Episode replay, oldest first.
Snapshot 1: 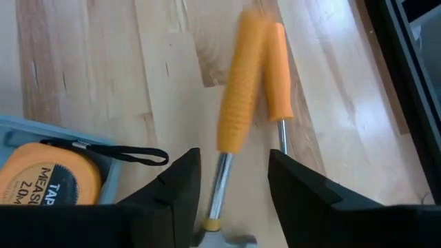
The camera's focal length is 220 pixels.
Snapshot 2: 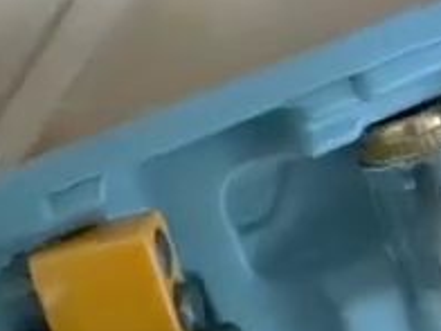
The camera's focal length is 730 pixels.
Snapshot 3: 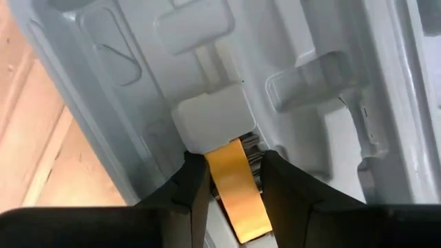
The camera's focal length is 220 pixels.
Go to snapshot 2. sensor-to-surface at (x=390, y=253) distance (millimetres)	115
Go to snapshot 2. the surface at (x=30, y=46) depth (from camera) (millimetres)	108
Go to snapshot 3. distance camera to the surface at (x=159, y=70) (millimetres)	98
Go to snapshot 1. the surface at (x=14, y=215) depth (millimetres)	36
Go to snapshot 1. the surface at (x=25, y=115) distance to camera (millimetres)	168
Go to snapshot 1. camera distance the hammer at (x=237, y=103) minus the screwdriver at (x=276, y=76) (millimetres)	-34
